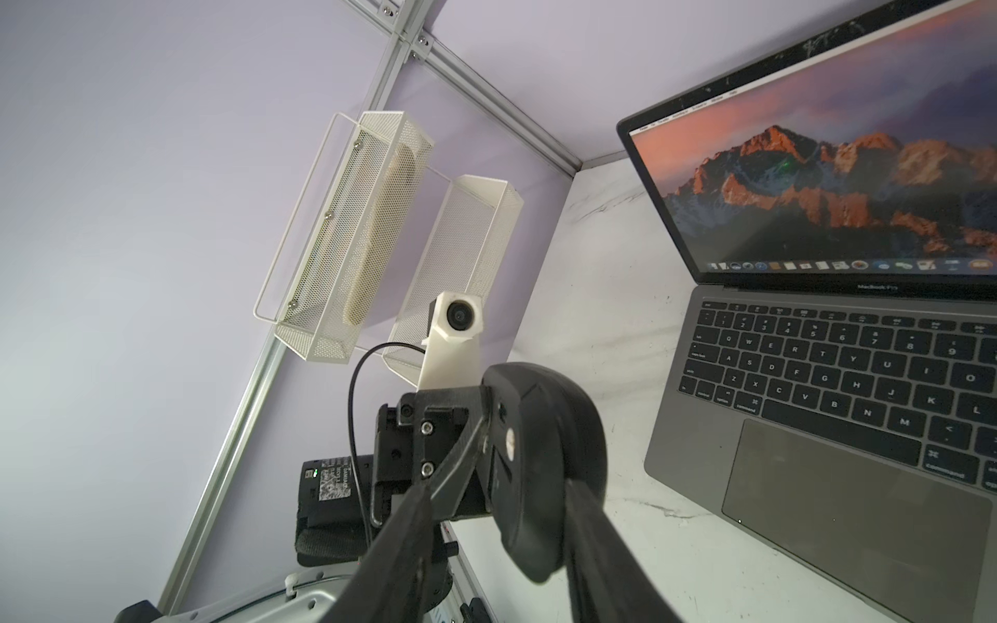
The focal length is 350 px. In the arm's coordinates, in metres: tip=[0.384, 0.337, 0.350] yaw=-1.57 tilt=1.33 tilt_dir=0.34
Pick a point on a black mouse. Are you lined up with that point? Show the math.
Black mouse: pixel (544, 459)
Spot straight below the gripper: (534, 511)
Gap right in the image ≈ 0.007 m
Gap up in the image ≈ 0.012 m
Image right, in the arm's axes = (cos(yaw), sin(yaw)) = (cos(-1.57), sin(-1.57)) = (0.001, -1.000)
Image up, in the arm's axes = (-sin(yaw), cos(yaw)) = (1.000, 0.001)
Move = gap right * image right + gap up * image up = 0.007 * (0.001, -1.000) + 0.012 * (1.000, 0.001) = (0.012, -0.007) m
New position = tip + move = (0.384, 0.337) + (0.012, -0.007) = (0.396, 0.330) m
Distance to move = sqrt(0.012^2 + (-0.007)^2) = 0.014 m
Lined up (within 0.02 m)? 0.014 < 0.02, so yes
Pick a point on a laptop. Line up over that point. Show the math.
Laptop: pixel (810, 459)
Spot straight below the gripper: (534, 511)
Gap right in the image ≈ 0.006 m
Gap up in the image ≈ 0.074 m
Image right, in the arm's axes = (cos(yaw), sin(yaw)) = (cos(-1.57), sin(-1.57)) = (0.001, -1.000)
Image up, in the arm's axes = (-sin(yaw), cos(yaw)) = (1.000, 0.001)
Move = gap right * image right + gap up * image up = 0.006 * (0.001, -1.000) + 0.074 * (1.000, 0.001) = (0.074, -0.006) m
New position = tip + move = (0.384, 0.337) + (0.074, -0.006) = (0.458, 0.331) m
Distance to move = sqrt(0.074^2 + (-0.006)^2) = 0.074 m
Lined up already (within 0.02 m)? 0.074 >= 0.02, so no
